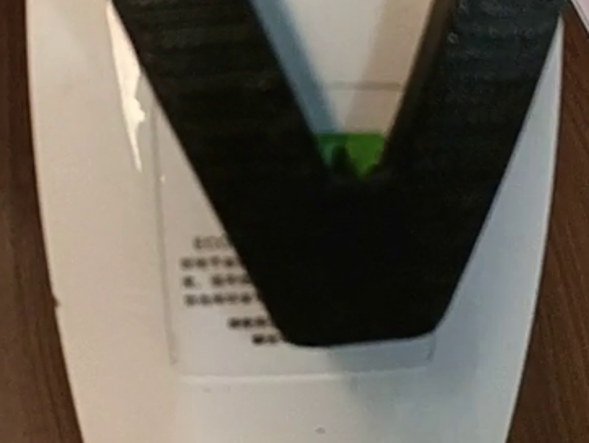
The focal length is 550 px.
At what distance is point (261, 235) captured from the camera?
4.3 cm

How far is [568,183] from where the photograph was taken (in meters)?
0.453

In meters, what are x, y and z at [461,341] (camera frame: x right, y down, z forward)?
(0.018, 0.013, 0.058)

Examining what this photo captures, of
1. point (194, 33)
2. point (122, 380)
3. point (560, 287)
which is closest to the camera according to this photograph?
point (194, 33)

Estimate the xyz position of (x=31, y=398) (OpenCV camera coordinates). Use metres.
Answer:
(-0.152, 0.103, 0.285)

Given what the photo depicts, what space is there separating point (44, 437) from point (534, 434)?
0.339m

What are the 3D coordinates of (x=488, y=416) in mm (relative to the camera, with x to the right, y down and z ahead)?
(24, 24, 62)

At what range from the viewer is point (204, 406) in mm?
58

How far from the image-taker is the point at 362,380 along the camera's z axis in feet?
0.191

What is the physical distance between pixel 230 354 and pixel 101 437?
0.020 m

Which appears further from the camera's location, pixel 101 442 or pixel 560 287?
pixel 560 287

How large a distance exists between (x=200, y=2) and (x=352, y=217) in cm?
2.0

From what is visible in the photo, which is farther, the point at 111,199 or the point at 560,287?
the point at 560,287

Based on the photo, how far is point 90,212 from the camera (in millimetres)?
52

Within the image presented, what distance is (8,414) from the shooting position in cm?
27.7

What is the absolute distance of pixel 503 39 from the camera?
38 mm

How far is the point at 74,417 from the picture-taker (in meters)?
0.289

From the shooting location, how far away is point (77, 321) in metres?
0.055

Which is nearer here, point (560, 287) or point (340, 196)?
point (340, 196)

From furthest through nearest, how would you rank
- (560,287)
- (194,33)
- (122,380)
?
(560,287)
(122,380)
(194,33)

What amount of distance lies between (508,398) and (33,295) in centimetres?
30.1

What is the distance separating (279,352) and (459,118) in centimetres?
3.1
